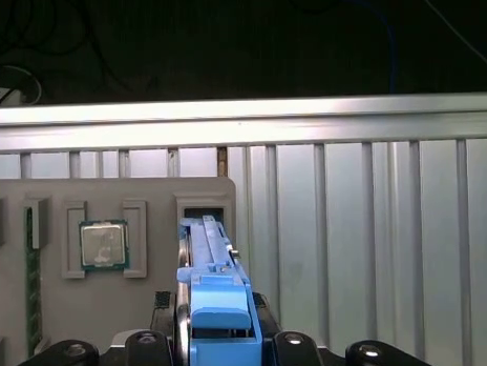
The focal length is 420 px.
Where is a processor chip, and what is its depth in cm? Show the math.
Position in the image: (103, 245)
Endpoints: (103, 222), (105, 269)
Apparent span = sqrt((105 - 103)^2 + (269 - 222)^2) = 47 px
Actual span: about 3.6 cm
Distance from the camera = focal length * actual span / apparent span = 420 * 3.6 / 47 = 32.2 cm
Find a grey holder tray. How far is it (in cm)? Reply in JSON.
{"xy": [155, 196], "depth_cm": 32.5}
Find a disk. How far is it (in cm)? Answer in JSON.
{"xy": [212, 312], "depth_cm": 12.1}
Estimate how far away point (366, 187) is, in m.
0.339
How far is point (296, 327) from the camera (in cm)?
33.5
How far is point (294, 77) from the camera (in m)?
1.175
